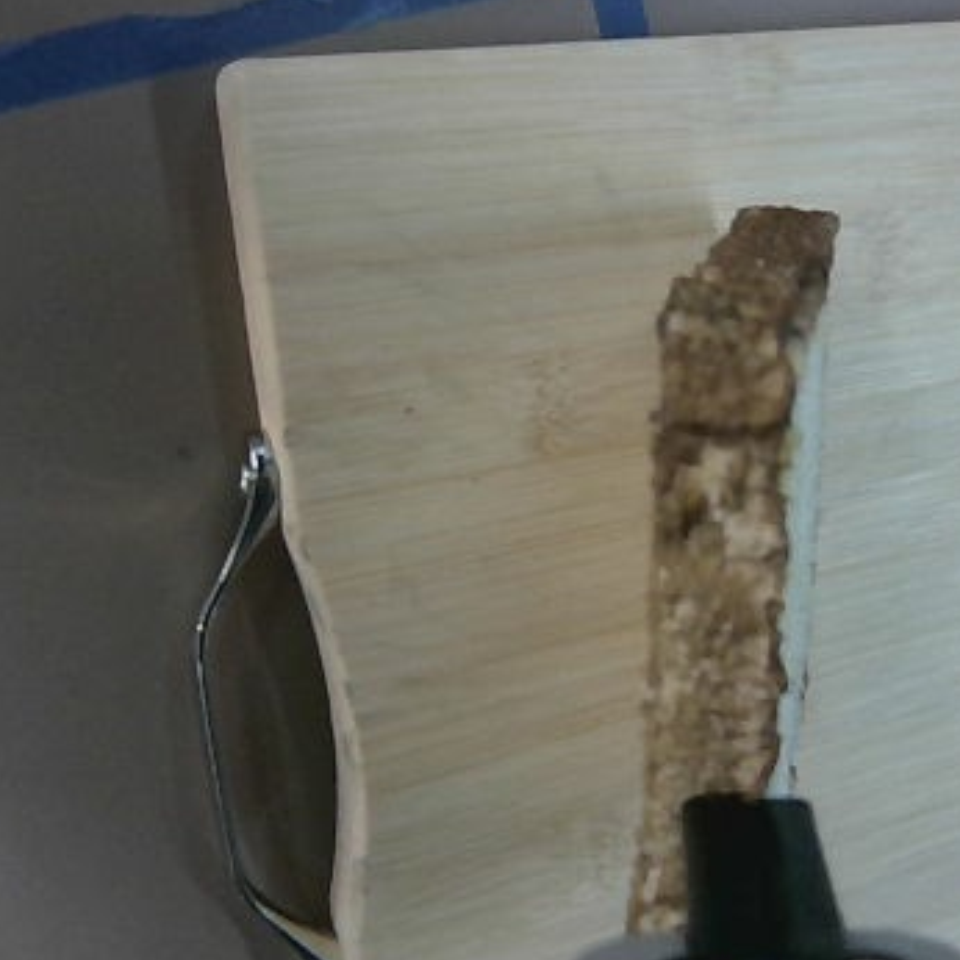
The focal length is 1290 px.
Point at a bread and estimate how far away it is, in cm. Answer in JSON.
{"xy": [739, 342], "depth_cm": 16.9}
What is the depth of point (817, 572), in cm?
27.0
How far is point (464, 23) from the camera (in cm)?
22.9
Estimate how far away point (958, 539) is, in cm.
28.6
